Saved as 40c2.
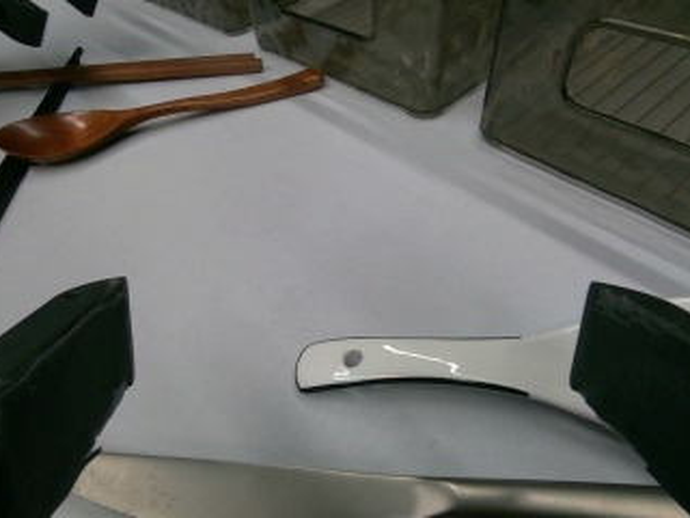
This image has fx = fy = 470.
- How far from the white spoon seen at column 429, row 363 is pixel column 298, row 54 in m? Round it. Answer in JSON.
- {"result_m": 0.21}
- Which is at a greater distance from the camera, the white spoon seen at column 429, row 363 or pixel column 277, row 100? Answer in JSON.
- {"result": "pixel column 277, row 100"}
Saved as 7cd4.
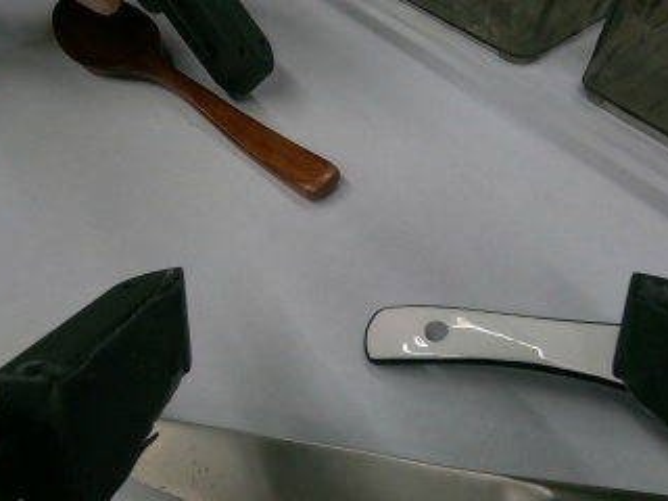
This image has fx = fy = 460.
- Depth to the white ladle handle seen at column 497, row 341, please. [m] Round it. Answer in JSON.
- {"result_m": 0.11}
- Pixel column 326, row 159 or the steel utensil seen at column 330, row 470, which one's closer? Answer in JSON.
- {"result": "steel utensil seen at column 330, row 470"}
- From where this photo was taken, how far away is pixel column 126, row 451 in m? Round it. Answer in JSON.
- {"result_m": 0.07}
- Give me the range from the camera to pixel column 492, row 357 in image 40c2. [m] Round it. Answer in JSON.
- {"result_m": 0.14}
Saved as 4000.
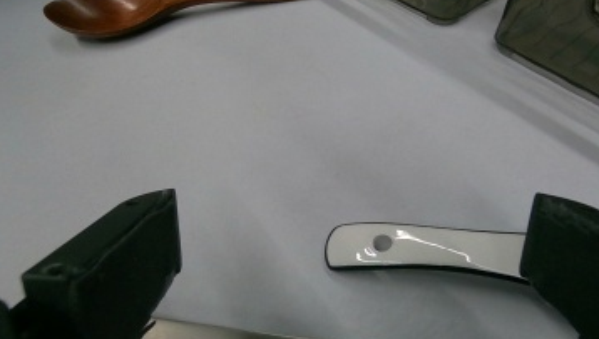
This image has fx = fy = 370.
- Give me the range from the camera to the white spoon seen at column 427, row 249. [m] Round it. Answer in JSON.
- {"result_m": 0.11}
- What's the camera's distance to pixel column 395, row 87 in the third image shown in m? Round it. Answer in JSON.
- {"result_m": 0.17}
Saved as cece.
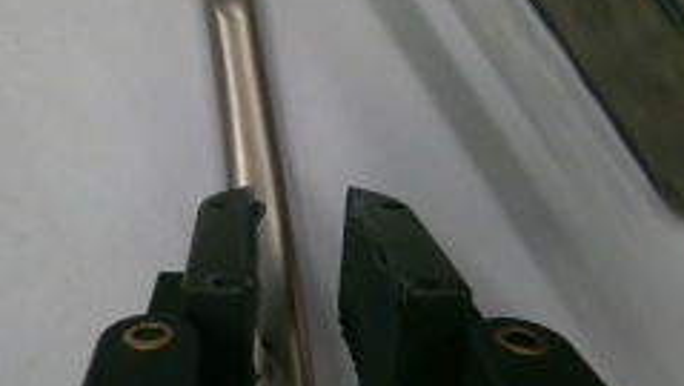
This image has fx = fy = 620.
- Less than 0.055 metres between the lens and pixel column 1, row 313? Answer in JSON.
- {"result": false}
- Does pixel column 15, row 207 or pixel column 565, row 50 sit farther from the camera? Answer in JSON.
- {"result": "pixel column 565, row 50"}
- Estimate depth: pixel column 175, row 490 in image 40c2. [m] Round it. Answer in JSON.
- {"result_m": 0.13}
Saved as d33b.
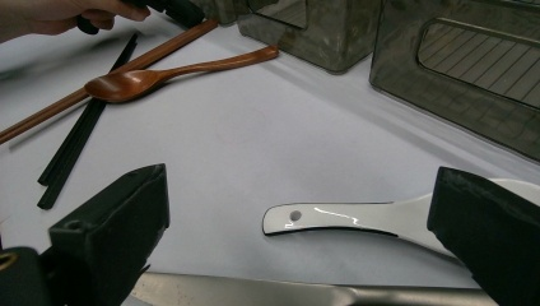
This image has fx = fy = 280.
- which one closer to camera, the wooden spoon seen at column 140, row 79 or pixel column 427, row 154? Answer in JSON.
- {"result": "pixel column 427, row 154"}
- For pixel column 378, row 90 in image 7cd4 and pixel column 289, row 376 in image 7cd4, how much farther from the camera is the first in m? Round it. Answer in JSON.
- {"result_m": 0.07}
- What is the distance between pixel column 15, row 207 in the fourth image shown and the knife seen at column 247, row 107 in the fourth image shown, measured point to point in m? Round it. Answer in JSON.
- {"result_m": 0.05}
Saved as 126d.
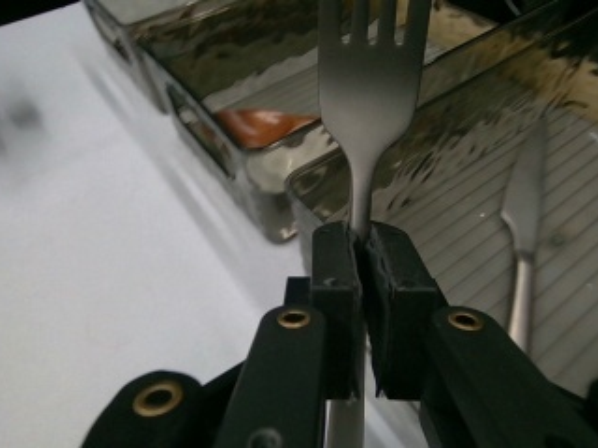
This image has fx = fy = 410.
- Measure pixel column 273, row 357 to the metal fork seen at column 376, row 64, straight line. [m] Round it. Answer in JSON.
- {"result_m": 0.07}
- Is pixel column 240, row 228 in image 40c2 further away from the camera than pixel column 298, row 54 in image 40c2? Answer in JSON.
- {"result": false}
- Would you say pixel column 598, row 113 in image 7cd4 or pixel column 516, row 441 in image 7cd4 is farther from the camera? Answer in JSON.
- {"result": "pixel column 598, row 113 in image 7cd4"}
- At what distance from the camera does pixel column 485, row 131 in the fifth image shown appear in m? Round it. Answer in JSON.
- {"result_m": 0.17}
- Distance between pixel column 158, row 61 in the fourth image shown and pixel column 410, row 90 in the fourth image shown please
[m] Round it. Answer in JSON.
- {"result_m": 0.05}
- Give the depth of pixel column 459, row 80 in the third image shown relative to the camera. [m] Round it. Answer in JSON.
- {"result_m": 0.17}
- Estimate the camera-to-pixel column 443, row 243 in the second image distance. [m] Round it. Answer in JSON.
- {"result_m": 0.15}
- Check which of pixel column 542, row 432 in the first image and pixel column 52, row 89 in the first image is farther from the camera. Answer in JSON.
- {"result": "pixel column 52, row 89 in the first image"}
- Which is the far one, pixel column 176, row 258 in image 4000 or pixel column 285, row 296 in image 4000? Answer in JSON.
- {"result": "pixel column 285, row 296 in image 4000"}
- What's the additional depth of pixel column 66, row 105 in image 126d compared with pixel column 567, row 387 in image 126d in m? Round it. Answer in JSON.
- {"result_m": 0.20}
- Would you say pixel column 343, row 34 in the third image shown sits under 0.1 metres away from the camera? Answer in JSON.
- {"result": false}
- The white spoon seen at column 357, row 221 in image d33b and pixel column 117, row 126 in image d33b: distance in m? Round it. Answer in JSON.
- {"result_m": 0.21}
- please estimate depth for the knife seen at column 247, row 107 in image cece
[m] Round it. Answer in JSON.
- {"result_m": 0.13}
